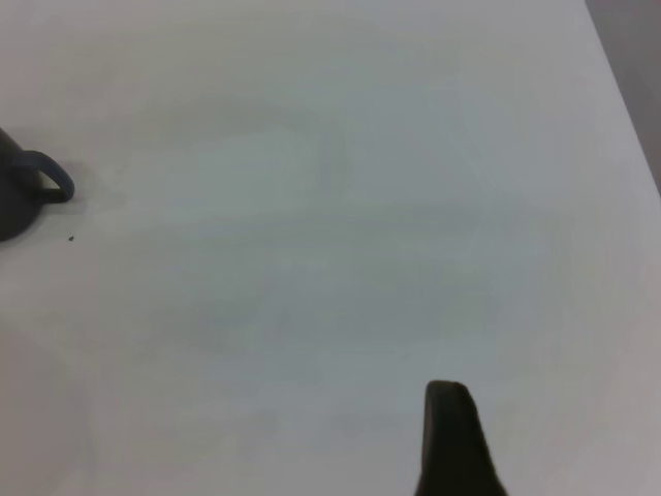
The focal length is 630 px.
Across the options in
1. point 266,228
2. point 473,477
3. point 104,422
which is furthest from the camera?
point 266,228

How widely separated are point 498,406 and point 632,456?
0.098m

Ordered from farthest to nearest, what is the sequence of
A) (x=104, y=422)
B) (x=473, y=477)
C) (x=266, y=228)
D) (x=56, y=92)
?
(x=56, y=92) > (x=266, y=228) > (x=104, y=422) > (x=473, y=477)

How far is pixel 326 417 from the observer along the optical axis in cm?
47.3

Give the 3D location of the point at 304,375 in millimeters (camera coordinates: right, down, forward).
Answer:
(-16, 95, 490)

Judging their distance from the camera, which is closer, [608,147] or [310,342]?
[310,342]

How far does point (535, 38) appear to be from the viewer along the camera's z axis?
26.49 inches

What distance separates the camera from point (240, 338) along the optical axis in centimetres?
50.6

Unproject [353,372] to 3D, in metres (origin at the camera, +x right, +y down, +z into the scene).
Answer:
(0.023, 0.093, 0.491)

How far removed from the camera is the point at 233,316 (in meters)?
0.516

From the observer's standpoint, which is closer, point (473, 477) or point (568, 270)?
point (473, 477)

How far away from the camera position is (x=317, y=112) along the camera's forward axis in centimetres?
62.6

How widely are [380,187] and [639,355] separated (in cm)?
25.4

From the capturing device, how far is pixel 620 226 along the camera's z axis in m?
0.555

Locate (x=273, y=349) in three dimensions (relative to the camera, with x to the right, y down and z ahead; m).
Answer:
(-0.041, 0.077, 0.501)

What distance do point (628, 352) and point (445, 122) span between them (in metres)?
0.267

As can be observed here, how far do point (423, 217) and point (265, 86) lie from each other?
0.219m

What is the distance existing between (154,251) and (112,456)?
173 mm

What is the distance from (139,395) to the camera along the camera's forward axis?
48.4 centimetres

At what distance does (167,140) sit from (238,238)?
0.135 meters

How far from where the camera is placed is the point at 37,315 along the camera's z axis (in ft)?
1.703

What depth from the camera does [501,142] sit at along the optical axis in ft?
1.980

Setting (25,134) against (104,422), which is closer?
(104,422)
